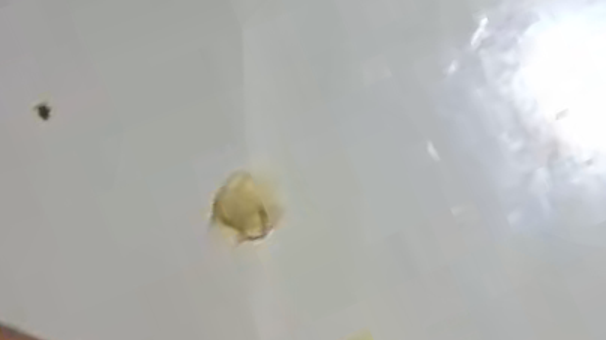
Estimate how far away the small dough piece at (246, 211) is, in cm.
40.2
